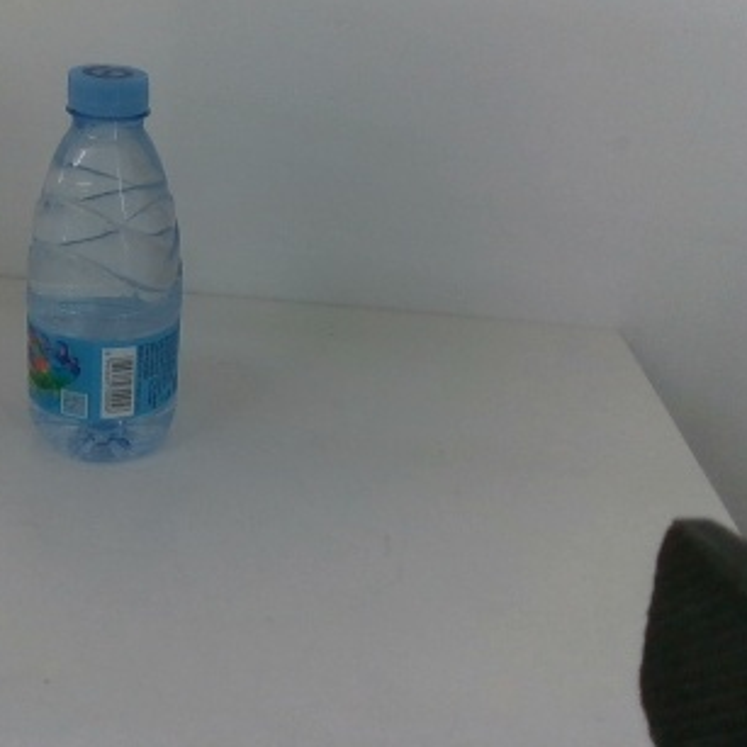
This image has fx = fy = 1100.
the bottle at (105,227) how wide Around 2.4 in, I'd say.
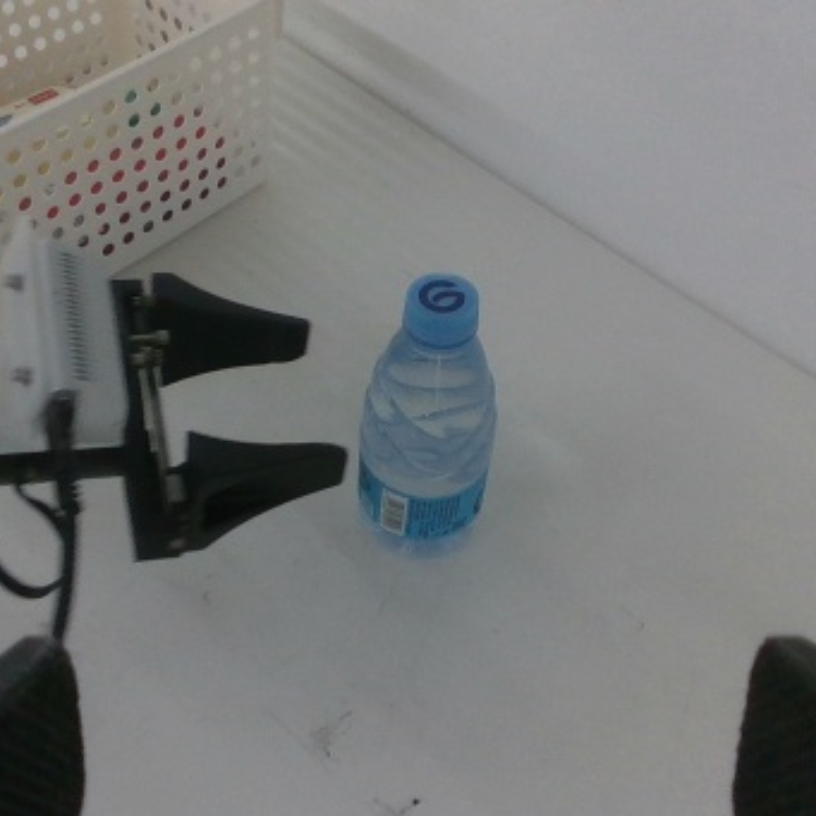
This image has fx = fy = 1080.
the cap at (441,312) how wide Around 1.2 in, I'd say.
